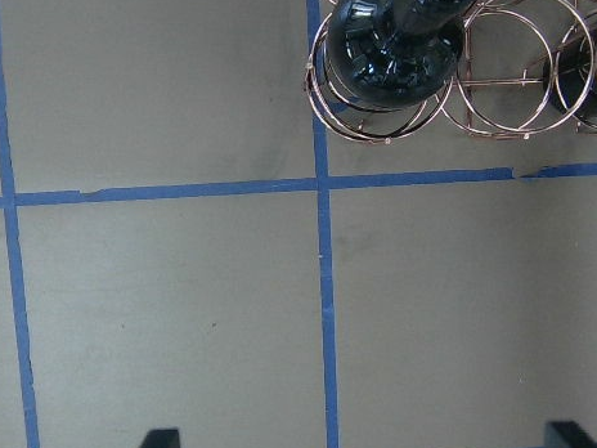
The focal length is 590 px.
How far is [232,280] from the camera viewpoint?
1.577 ft

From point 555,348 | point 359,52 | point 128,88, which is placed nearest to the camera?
point 359,52

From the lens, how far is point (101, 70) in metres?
0.459

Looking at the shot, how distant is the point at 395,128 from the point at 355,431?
253 millimetres

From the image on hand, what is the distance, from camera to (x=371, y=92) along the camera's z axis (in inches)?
12.02

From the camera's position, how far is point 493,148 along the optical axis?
0.471 meters

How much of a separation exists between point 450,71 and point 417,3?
9.0cm

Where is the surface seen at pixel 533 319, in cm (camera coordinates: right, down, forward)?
(19.5, 8.0, 48.8)

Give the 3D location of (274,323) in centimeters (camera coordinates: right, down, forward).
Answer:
(-1.9, 8.1, 48.6)

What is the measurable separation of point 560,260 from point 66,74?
41.9cm

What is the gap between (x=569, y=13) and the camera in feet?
1.508

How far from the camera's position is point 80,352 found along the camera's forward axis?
48.6cm

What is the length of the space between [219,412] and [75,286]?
15.5 cm

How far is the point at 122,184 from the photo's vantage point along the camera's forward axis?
47.0 centimetres

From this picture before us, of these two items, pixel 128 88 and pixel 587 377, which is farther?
pixel 587 377

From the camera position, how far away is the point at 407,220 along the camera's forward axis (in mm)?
477

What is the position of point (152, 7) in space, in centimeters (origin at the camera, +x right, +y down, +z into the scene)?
(-11.1, -16.5, 45.4)

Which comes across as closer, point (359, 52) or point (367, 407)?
point (359, 52)

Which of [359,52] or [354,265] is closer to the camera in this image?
[359,52]

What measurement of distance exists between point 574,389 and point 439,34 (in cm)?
35.7

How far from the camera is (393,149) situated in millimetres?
470

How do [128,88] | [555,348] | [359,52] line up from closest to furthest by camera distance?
[359,52] → [128,88] → [555,348]

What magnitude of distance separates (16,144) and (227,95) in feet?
0.547
